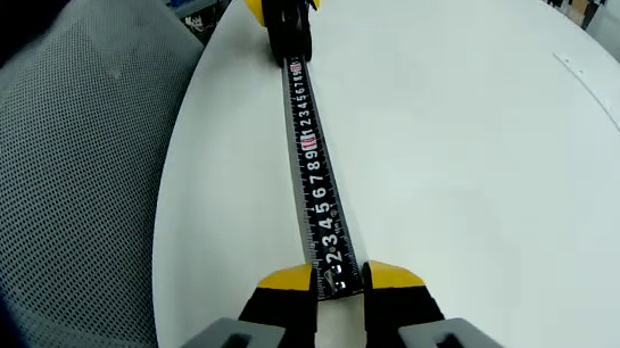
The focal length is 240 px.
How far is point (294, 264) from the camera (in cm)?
12.9
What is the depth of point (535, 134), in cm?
18.0
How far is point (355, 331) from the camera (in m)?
0.104
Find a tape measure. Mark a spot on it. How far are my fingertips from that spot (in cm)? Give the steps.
Where the fingertips would meet: pixel (350, 261), depth ~ 12.5 cm
Tape measure: pixel (324, 233), depth ~ 12.5 cm
Forward = object depth - fingertip depth = 12.5 - 12.5 = 0.0 cm
Right of the fingertips ~ -1.4 cm
Down from the fingertips ~ -1.7 cm
Distance = sqrt(forward**2 + right**2 + down**2) = sqrt(0.0**2 + (-1.4)**2 + (-1.7)**2) = 2.2 cm
